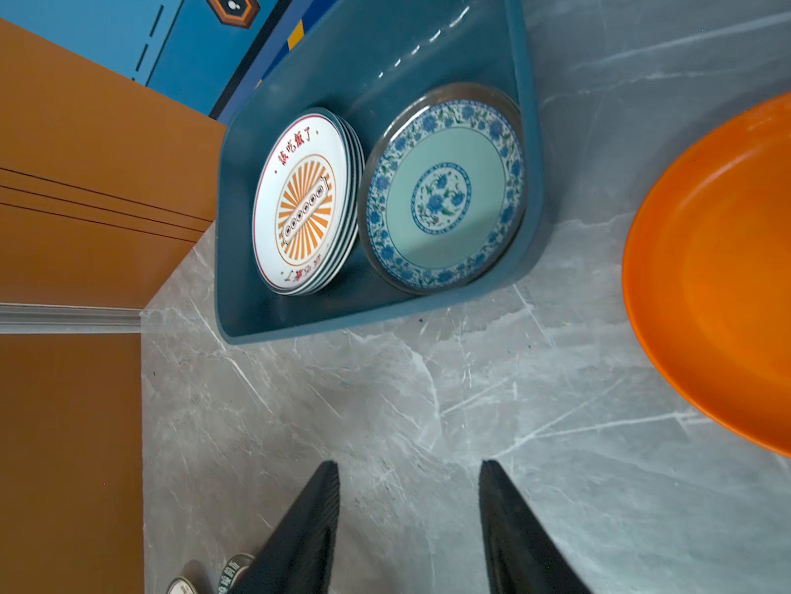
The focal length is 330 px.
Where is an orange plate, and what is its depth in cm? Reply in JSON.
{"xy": [760, 250], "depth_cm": 15.7}
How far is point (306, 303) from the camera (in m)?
0.370
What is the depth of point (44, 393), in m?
0.647
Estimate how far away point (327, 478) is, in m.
0.085
